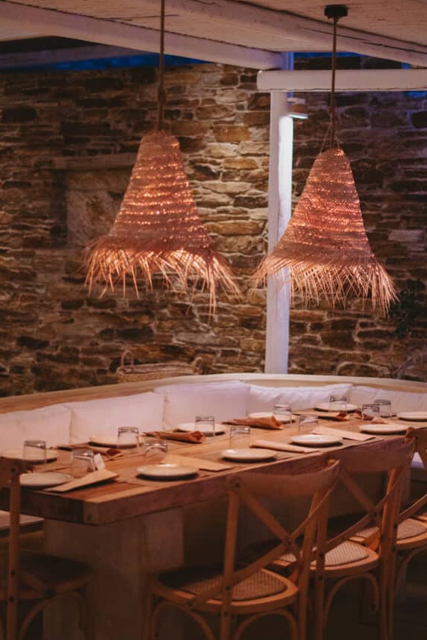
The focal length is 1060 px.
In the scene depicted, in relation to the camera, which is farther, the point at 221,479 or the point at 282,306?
the point at 282,306

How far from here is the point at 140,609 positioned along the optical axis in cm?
385

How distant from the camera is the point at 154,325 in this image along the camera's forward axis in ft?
30.7

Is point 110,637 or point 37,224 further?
point 37,224

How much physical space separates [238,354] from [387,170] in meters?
2.01

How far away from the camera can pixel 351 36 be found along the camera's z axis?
5.94 m

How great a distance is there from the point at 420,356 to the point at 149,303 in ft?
8.16

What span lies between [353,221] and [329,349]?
12.3ft

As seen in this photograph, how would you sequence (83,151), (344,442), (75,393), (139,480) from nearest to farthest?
(139,480)
(344,442)
(75,393)
(83,151)

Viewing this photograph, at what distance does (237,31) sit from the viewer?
593 cm

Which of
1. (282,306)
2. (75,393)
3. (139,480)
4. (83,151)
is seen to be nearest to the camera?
(139,480)

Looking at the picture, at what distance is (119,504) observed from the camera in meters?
3.51

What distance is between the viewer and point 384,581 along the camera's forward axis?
4.24 m

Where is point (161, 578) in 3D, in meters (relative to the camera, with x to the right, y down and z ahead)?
(-0.19, 0.92, 3.77)

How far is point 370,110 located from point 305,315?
1.72 meters

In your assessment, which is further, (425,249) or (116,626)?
(425,249)

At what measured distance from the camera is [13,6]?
534 cm

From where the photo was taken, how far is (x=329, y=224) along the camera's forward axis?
489 cm

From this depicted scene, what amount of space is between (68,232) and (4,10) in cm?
465

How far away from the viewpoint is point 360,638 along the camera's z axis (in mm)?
4642

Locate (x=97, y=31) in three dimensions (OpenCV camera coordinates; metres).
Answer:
(-0.63, -1.57, 5.75)

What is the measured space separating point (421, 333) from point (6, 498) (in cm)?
514

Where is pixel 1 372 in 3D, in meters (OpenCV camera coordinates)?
(-2.05, 0.51, 10.26)
